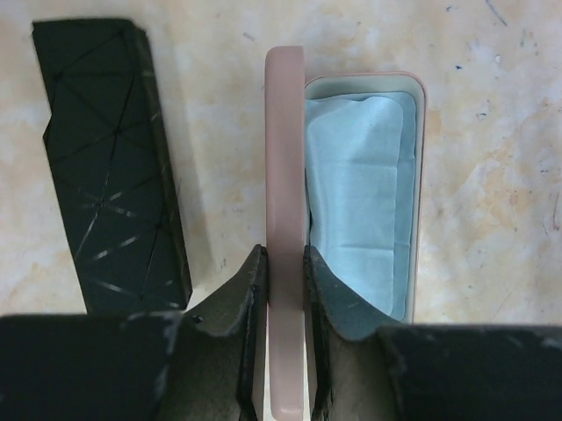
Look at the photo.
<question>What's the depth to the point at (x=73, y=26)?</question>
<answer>About 6.4 in.</answer>
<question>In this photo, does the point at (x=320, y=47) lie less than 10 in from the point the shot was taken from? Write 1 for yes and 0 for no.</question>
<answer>1</answer>
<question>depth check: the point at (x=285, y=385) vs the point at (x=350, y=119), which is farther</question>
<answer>The point at (x=350, y=119).</answer>
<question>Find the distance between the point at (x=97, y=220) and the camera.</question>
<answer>About 7.1 in.</answer>
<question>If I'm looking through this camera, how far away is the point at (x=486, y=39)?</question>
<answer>About 8.4 in.</answer>
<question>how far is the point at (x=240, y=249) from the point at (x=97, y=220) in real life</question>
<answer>About 3.4 in.</answer>
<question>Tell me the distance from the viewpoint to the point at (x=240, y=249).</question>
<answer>About 9.0 in.</answer>
